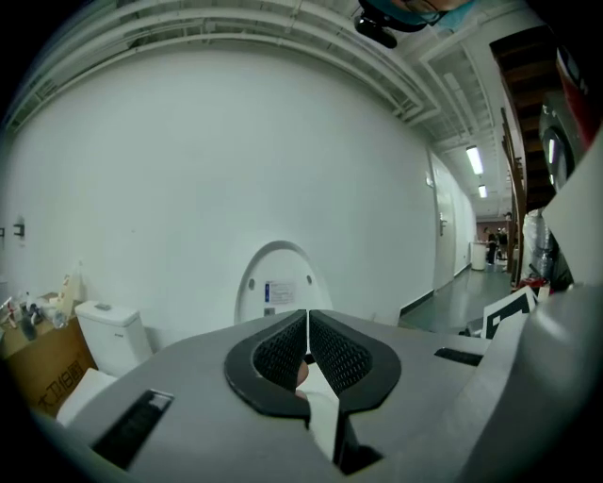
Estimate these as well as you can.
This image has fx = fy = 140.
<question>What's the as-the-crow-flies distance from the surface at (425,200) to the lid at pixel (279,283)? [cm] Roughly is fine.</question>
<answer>Estimated: 185 centimetres.</answer>
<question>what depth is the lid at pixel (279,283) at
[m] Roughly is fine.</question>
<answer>I'd estimate 0.62 metres.</answer>
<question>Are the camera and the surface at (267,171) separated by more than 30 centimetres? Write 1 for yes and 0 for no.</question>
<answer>1</answer>
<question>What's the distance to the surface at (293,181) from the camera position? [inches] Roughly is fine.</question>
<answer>The depth is 29 inches.</answer>
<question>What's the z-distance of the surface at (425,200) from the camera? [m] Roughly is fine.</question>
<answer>Somewhere near 1.36 metres.</answer>
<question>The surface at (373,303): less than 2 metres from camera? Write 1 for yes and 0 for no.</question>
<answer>1</answer>
